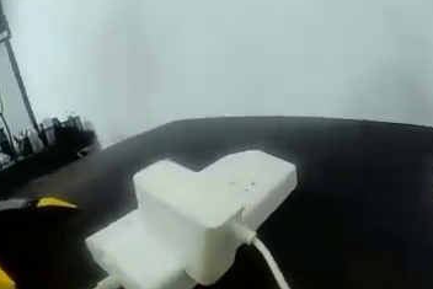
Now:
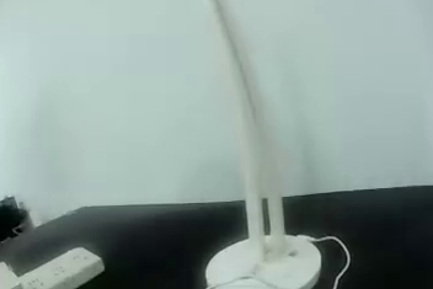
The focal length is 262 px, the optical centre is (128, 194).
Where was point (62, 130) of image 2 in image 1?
[149, 30]
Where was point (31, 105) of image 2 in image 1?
[104, 7]
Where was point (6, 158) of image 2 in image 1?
[69, 74]
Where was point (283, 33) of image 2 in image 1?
out of view
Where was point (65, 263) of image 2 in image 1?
[244, 172]
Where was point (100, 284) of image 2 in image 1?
[308, 208]
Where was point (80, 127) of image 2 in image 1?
[177, 23]
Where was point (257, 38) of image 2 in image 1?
out of view
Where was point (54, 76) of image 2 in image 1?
out of view
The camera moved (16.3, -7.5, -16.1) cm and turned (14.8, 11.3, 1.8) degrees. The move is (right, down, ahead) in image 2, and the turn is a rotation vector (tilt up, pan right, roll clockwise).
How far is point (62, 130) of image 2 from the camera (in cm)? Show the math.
In image 1: (149, 30)
Lens distortion: too large to triangulate
Depth by eye ≈ 98.8 cm
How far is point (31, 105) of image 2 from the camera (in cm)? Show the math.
In image 1: (104, 7)
Lens distortion: too large to triangulate
Depth by eye ≈ 110.3 cm
